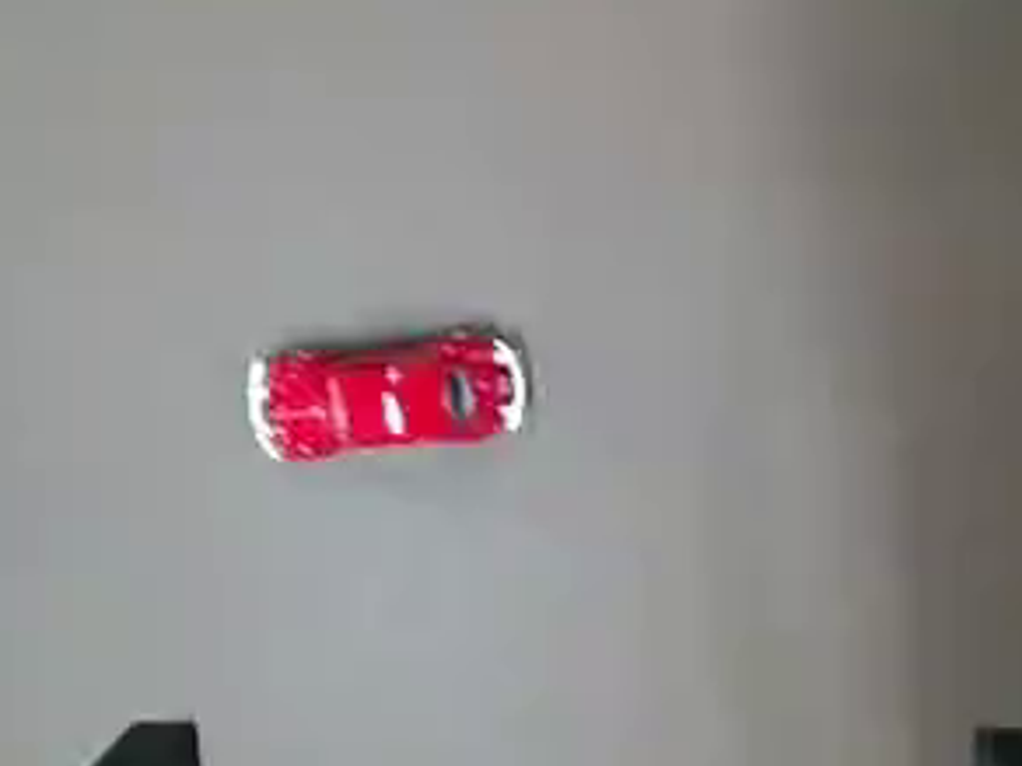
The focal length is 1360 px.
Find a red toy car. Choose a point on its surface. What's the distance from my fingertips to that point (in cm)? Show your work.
Where the fingertips would meet: pixel (595, 753), depth ≈ 15.6 cm
Red toy car: pixel (446, 389), depth ≈ 57.4 cm
Ahead = object depth - fingertip depth = 57.4 - 15.6 = 41.8 cm
Right of the fingertips ≈ -8.5 cm
Down from the fingertips ≈ -1.8 cm
Straight-line distance = √(ahead² + right² + down²) = √(41.8² + (-8.5)² + (-1.8)²) = 42.7 cm
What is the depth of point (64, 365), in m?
0.598
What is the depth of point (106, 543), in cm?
60.9
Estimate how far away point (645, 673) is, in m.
0.617
